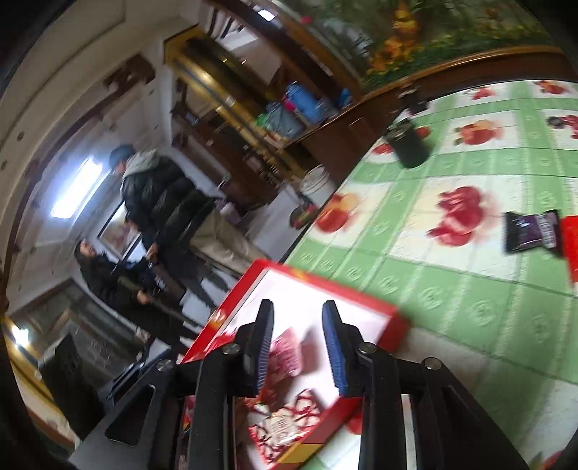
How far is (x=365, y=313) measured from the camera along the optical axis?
0.180 metres

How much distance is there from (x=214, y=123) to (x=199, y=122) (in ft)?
1.351

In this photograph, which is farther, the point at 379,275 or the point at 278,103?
the point at 278,103

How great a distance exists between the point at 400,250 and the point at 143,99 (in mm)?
4017

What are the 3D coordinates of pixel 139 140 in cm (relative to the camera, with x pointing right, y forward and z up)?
(-311.7, 325.0, 218.4)

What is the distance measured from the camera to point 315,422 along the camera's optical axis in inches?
5.04

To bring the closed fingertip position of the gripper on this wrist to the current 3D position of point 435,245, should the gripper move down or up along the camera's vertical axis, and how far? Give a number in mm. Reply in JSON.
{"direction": "up", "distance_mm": 40}

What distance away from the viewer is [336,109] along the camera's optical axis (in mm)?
1303

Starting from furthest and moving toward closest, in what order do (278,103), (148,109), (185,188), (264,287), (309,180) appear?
(148,109)
(309,180)
(278,103)
(185,188)
(264,287)

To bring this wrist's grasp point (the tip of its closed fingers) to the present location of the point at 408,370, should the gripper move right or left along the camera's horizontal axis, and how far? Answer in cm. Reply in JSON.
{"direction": "right", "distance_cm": 3.9}

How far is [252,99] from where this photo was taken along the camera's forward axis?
70.33 inches

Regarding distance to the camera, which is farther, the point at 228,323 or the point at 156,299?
the point at 156,299

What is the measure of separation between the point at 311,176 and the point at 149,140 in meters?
4.044

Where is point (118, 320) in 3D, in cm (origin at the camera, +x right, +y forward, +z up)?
(-329.8, 302.7, -132.6)

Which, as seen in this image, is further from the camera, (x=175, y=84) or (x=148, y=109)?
(x=148, y=109)

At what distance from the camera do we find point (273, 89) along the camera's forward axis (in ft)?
5.947

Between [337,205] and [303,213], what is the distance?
79.69 inches

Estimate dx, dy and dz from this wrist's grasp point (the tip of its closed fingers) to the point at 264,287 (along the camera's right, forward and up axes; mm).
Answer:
(-48, 209, -23)

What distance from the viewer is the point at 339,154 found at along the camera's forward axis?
4.893 feet

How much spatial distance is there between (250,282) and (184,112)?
400.9 centimetres

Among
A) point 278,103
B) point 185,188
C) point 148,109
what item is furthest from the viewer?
point 148,109

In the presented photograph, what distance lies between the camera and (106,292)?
3.643 ft

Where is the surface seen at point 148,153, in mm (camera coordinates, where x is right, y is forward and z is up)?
(-942, 1110, 616)

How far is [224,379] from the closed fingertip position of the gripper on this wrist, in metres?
0.071

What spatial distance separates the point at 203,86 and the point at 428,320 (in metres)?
2.616

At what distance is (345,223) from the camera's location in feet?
1.079

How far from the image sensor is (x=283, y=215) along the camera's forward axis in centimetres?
299.6
